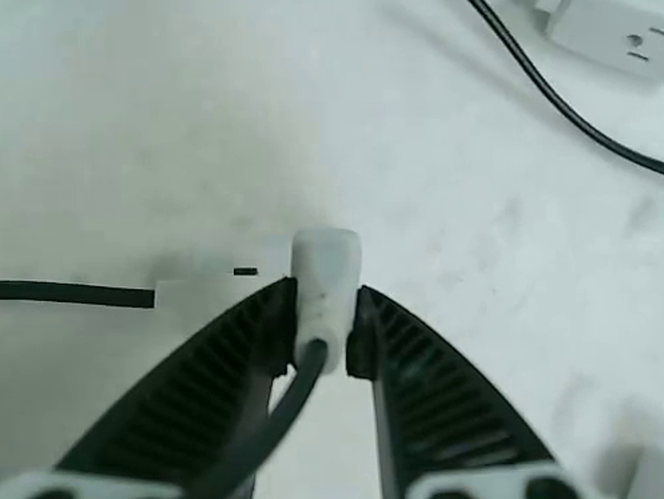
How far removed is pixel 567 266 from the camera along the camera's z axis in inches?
7.76

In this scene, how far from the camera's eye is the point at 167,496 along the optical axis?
0.08m

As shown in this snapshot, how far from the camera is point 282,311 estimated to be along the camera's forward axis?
0.417 feet

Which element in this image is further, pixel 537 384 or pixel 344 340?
pixel 537 384

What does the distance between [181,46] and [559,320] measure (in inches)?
6.16

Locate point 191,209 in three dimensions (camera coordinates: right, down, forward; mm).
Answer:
(-46, -13, 200)

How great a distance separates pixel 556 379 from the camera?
0.19 meters

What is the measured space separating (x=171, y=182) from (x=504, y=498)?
0.505ft

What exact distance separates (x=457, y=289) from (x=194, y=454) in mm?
123

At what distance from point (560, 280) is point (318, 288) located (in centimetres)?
10.2

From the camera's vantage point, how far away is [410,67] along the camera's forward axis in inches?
8.01

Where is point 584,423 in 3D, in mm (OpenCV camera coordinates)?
(78, 54, 192)

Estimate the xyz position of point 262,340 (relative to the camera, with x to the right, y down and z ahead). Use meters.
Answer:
(-0.013, 0.017, 0.116)

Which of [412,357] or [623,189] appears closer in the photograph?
[412,357]

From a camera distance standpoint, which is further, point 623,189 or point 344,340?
point 623,189

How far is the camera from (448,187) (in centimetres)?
19.9

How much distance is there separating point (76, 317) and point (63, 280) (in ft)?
0.04

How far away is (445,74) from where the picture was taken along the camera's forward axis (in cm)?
20.4

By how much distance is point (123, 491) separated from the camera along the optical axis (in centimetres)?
7.7

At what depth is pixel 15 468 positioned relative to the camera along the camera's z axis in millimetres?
182

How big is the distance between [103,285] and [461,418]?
13.6 cm
